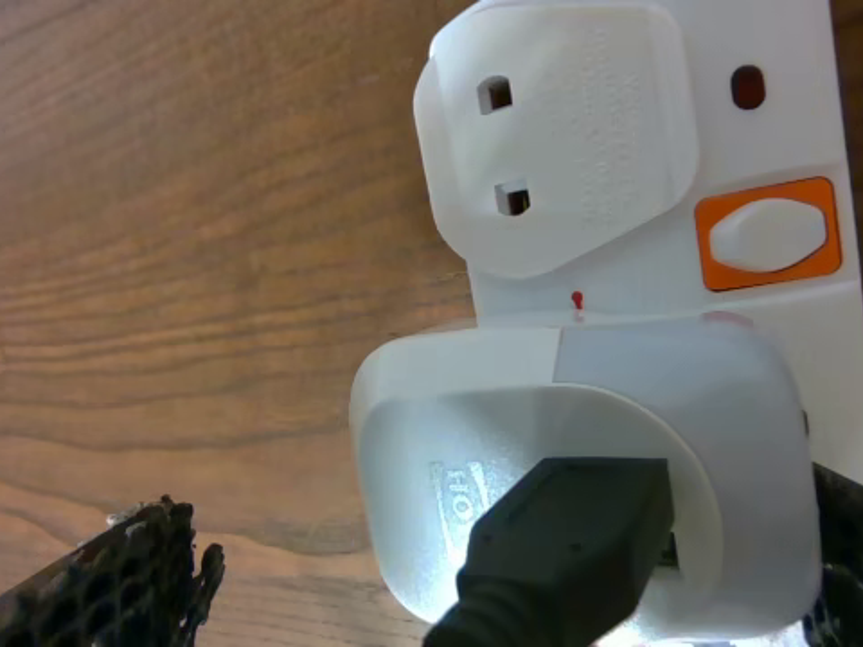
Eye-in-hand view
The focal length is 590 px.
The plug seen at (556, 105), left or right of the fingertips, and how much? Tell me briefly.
From here, 0.016 m to the right.
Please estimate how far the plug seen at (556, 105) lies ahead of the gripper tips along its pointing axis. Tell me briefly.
Estimated 0.032 m.
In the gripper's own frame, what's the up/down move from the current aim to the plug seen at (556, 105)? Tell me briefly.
I'd say 0.063 m up.
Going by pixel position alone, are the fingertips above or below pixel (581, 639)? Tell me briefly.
The fingertips appear above pixel (581, 639) in the 2D image.
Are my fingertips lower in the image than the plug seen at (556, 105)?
Yes.
